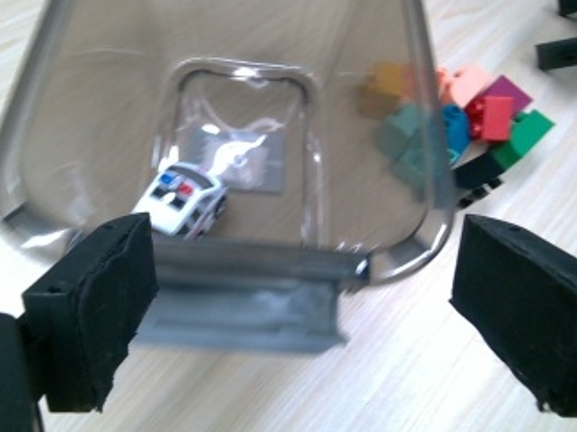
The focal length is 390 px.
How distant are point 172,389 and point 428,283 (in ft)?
0.583

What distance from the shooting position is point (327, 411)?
0.229 m

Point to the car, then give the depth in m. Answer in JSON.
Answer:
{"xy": [184, 198], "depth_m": 0.225}

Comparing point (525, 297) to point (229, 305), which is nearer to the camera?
point (525, 297)

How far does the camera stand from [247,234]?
0.265 m

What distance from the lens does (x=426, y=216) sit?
14.3cm

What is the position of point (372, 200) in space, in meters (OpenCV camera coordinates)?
(0.043, -0.008, 0.207)

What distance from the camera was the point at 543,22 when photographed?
1.330 ft

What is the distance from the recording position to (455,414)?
0.782ft

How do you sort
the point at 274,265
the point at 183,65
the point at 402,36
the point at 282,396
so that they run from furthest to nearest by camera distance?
the point at 183,65
the point at 282,396
the point at 402,36
the point at 274,265

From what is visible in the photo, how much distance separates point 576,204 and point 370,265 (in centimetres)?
26.8

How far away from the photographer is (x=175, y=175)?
230 millimetres

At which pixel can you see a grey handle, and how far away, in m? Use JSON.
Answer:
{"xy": [244, 312], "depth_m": 0.143}

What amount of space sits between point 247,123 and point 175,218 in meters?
0.115

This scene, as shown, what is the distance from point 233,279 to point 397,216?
2.97 inches

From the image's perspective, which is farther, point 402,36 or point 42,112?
point 402,36

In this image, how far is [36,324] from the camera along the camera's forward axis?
0.203 feet

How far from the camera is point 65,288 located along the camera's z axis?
6.2 centimetres

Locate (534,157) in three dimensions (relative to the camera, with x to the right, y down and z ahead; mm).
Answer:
(202, -48, 330)
